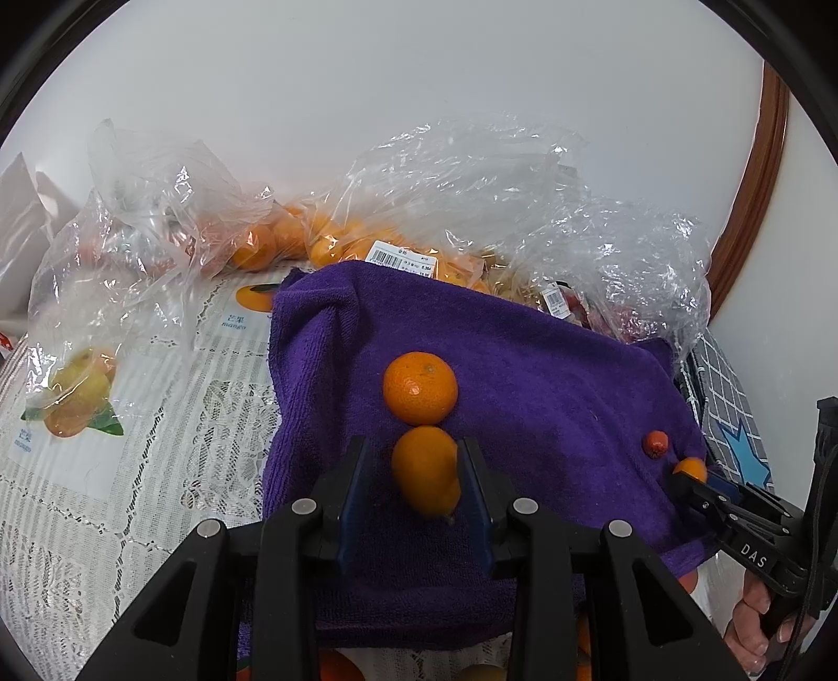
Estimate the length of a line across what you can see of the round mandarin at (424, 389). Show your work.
Real span ≈ 3.9 cm
Edge pixels: (383, 389), (458, 389)
Span in the image = 458 - 383 = 75 px
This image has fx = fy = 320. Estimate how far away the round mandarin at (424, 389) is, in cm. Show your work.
Depth = focal length * real span / span in the image = 320 * 3.9 / 75 = 16.6 cm
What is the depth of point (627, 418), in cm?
23.8
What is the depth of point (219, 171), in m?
0.184
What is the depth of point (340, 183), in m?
0.258
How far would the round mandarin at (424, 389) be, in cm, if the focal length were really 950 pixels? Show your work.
Depth = focal length * real span / span in the image = 950 * 3.9 / 75 = 49.4 cm
